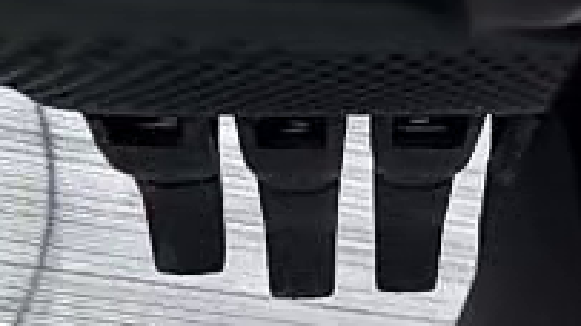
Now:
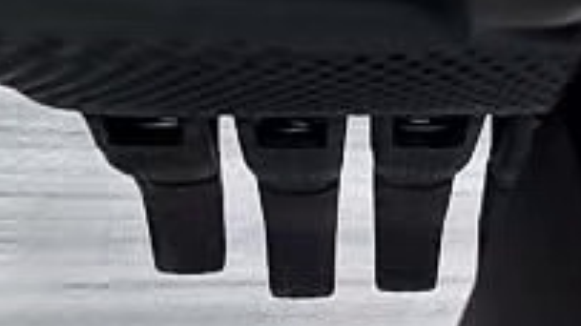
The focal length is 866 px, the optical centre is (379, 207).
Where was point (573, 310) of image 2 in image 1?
on the gripper
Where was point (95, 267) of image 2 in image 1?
out of view
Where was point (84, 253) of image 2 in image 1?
out of view
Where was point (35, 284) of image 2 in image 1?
out of view
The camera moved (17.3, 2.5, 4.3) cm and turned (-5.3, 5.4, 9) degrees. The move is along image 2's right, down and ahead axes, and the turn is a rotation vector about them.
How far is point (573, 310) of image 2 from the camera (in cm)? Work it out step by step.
Same point in image 1: it moves with the camera, so can't triangulate
Depth by eye ≈ 6.7 cm
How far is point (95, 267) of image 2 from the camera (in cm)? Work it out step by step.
Same point in image 1: out of view, so can't triangulate
Depth by eye ≈ 60.5 cm
